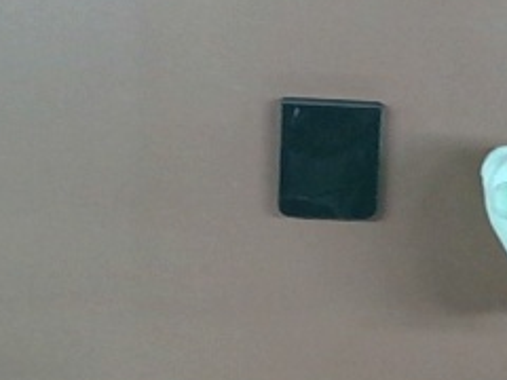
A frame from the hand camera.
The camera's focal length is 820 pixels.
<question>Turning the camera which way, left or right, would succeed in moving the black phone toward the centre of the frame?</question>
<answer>right</answer>
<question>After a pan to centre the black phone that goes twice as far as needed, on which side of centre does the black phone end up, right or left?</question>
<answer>left</answer>
